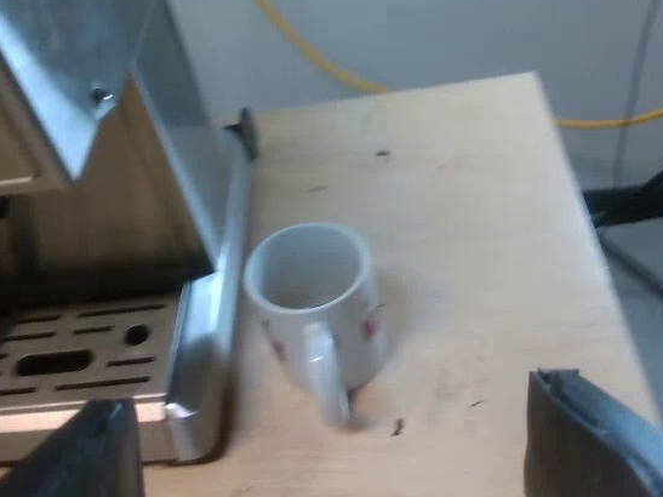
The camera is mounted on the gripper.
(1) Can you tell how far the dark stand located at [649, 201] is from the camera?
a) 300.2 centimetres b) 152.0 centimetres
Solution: b
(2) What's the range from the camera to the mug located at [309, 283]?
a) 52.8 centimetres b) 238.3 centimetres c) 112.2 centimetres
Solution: a
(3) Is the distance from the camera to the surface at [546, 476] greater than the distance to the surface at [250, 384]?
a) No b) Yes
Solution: a
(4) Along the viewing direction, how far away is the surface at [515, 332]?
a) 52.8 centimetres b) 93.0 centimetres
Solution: a
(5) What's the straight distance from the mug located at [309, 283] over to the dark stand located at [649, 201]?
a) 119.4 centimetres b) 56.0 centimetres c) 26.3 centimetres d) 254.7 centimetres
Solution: a
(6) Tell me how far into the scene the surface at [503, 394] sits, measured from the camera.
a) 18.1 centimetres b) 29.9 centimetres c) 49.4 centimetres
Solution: c
